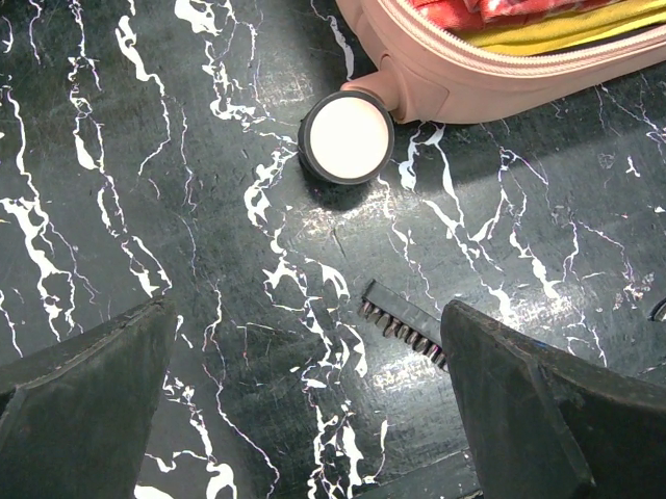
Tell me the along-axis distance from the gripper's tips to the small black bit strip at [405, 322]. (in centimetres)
7.2 cm
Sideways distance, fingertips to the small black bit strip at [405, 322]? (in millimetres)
63 mm to the right
